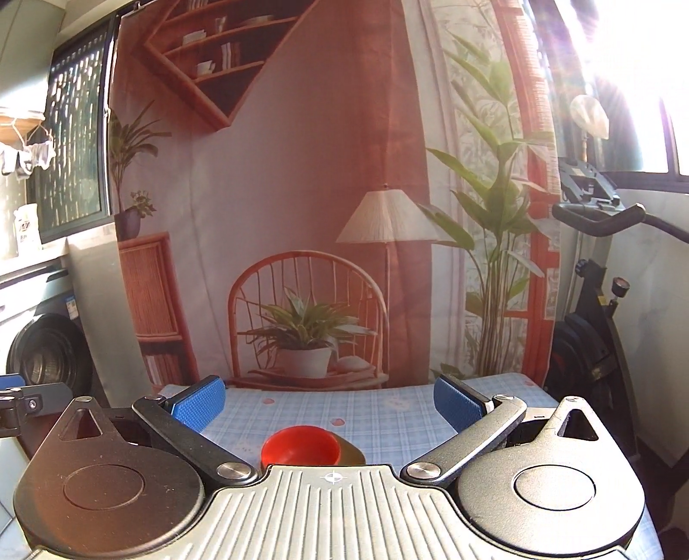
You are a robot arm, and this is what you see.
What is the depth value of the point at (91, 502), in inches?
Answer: about 1.4 in
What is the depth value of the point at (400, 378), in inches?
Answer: about 34.1 in
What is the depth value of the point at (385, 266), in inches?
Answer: about 30.2 in
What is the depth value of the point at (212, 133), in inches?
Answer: about 27.1 in
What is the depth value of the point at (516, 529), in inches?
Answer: about 1.4 in
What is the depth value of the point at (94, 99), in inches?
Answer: about 45.9 in
